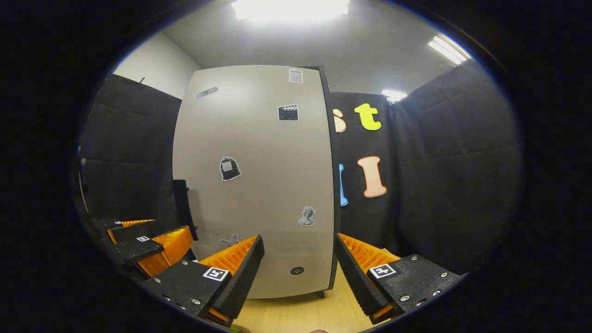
How far is the surface at (x=319, y=101) from where the picture was taken?
Answer:
31.3 cm
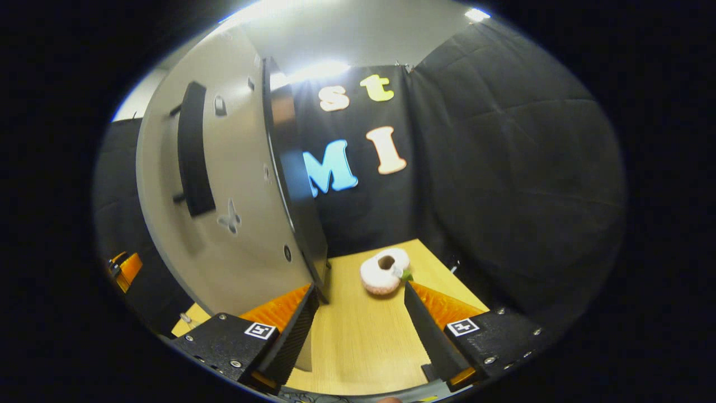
How far is the surface at (x=275, y=138) from where the picture was taken?
Answer:
36.0 cm
